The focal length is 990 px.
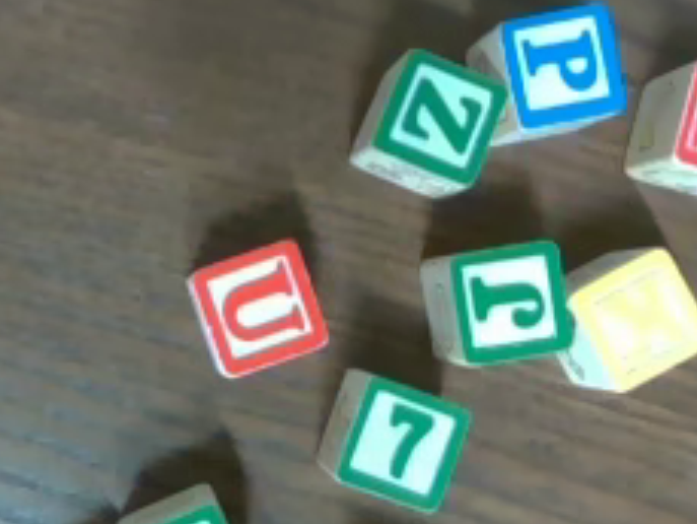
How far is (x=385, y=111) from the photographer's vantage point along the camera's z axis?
27.6 centimetres

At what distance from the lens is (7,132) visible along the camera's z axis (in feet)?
0.931

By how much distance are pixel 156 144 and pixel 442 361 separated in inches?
4.22

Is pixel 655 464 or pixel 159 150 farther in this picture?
pixel 655 464

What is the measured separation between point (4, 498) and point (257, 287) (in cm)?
10.0

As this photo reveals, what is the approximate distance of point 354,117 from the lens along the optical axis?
30.5cm

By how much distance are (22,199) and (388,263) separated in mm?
111

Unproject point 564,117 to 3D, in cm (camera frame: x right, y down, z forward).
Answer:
(5.6, -3.8, 28.4)

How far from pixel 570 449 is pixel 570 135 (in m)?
0.094

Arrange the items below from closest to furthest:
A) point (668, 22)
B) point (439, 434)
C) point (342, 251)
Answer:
point (439, 434), point (342, 251), point (668, 22)

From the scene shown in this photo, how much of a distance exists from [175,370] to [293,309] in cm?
4.7

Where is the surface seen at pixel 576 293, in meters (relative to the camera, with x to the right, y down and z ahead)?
(0.059, 0.009, 0.284)

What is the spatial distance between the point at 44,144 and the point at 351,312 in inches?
4.12

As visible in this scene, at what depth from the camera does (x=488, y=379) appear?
1.014ft

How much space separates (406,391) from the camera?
0.272 metres

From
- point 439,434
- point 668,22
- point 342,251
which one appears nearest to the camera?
point 439,434

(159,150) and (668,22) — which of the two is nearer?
(159,150)

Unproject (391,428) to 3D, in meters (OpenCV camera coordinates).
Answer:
(0.010, 0.045, 0.271)

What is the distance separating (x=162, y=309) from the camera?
0.291 metres

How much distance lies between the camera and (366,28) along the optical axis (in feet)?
1.006

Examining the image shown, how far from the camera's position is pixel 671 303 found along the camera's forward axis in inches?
11.34

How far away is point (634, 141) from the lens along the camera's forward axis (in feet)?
1.040

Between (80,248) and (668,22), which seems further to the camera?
(668,22)
